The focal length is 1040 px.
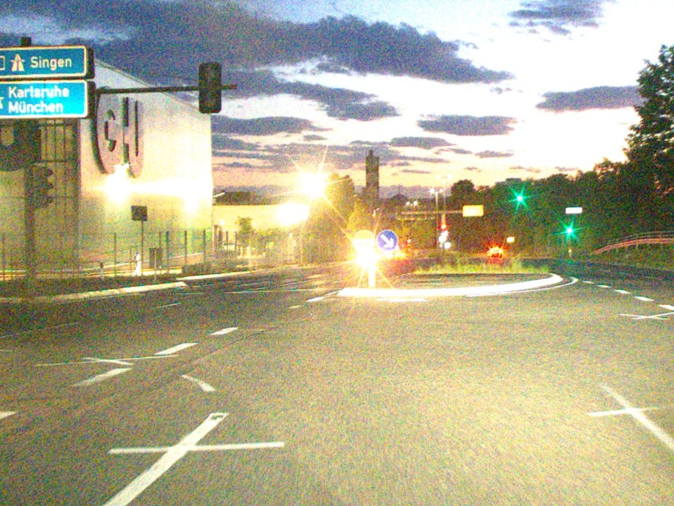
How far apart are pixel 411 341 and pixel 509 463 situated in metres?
8.68

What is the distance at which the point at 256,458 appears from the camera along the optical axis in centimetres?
748

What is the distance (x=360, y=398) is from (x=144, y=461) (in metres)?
3.10

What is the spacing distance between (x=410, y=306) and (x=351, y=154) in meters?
6.71

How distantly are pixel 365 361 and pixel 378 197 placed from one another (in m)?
15.9

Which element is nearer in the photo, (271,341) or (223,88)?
(271,341)

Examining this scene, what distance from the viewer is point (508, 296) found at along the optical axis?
2573cm

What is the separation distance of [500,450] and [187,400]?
11.9ft

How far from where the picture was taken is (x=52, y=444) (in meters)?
8.16

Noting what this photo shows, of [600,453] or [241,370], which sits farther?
[241,370]

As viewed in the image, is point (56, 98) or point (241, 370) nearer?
point (241, 370)

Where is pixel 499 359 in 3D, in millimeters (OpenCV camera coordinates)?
(2086, 1309, 13243)

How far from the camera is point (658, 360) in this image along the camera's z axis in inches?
511

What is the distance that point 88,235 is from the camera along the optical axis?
6035cm

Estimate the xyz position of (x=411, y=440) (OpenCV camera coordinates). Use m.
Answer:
(0.58, 1.38, 8.05)

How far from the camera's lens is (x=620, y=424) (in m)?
8.59

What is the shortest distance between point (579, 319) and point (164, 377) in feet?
31.8

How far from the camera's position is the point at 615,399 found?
9.88 metres

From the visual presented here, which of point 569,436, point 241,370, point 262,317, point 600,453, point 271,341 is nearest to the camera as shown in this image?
point 600,453

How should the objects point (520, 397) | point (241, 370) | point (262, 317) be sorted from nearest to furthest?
point (520, 397)
point (241, 370)
point (262, 317)

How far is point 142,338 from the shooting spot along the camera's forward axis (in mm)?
17181

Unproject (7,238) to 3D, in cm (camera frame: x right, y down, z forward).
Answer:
(-1808, -78, 5962)

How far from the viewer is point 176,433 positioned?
8419 mm
